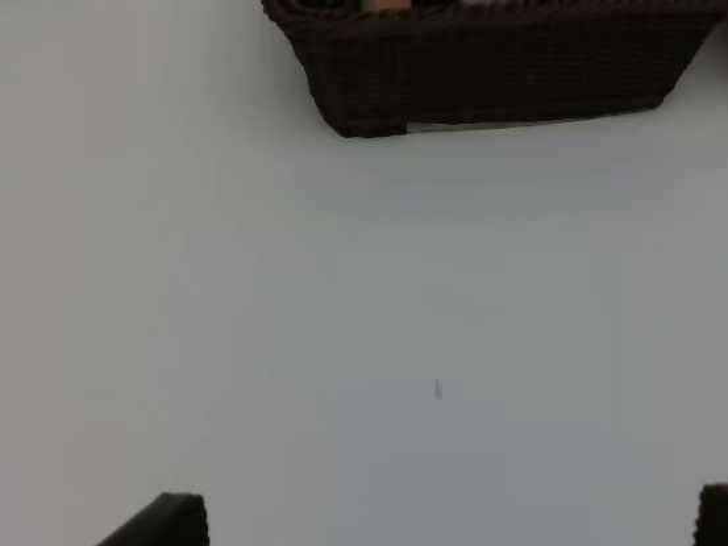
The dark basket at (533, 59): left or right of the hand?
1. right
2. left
1.
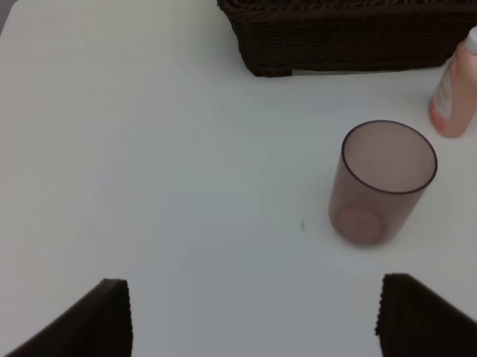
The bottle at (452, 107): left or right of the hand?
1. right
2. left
1.
